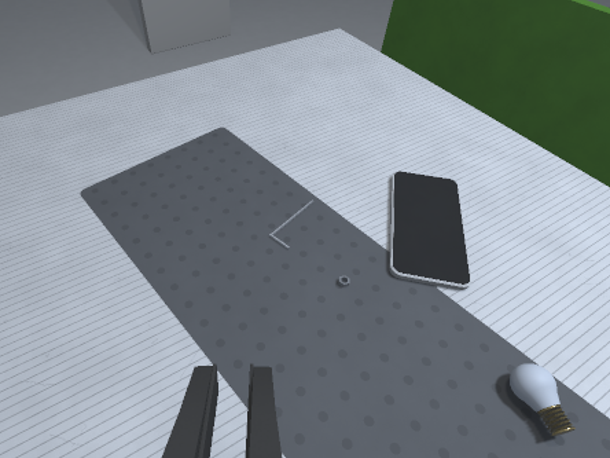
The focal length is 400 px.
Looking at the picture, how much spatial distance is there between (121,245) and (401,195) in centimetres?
31.5

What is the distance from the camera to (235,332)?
0.344m

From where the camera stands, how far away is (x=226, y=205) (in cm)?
44.6

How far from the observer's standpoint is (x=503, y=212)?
48.3 centimetres

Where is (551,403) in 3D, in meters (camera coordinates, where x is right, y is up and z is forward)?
(0.178, -0.129, 0.313)

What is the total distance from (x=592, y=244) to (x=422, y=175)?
18.7cm

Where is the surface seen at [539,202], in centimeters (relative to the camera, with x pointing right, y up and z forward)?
(26.8, 2.9, 50.0)

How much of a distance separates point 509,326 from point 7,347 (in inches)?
17.45

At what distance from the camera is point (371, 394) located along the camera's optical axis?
12.73 inches

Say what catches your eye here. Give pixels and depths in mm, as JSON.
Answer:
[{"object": "bulb", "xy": [540, 396], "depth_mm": 315}, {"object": "phone", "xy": [427, 231], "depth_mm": 439}, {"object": "hex key", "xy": [286, 223], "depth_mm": 434}]

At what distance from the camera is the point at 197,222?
0.425 m

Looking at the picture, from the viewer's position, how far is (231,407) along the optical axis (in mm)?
301

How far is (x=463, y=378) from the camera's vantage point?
1.122 ft

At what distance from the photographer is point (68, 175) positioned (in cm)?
45.4
